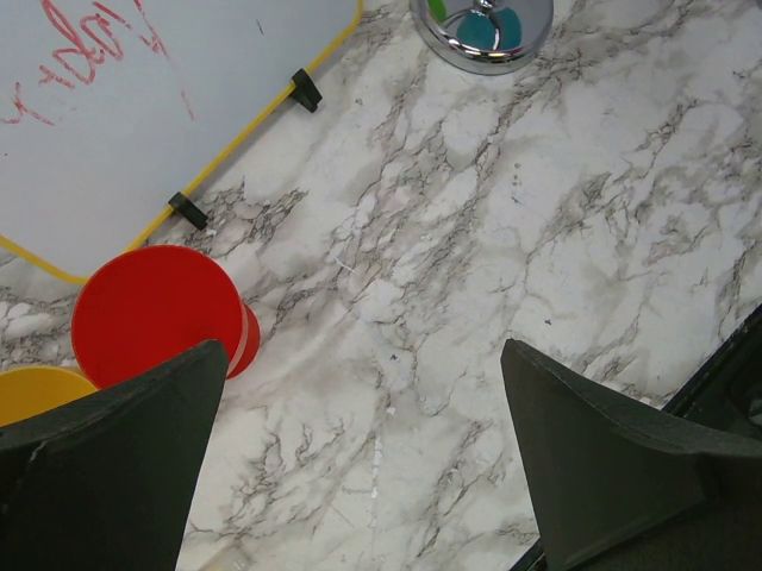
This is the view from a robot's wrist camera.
How far away from the fingertips is the red cup at (160, 300)?
Distance from the claw tips to the red cup at (160, 300) is estimated at 17.0 cm.

How far does the hand have to reach forward to get level with the yellow cup at (32, 391)?
Along the tool axis, the yellow cup at (32, 391) sits beyond the tool tip by 2.9 cm.

Before grasping the yellow cup at (32, 391), does the gripper need to go left? Reply YES or NO.
YES.

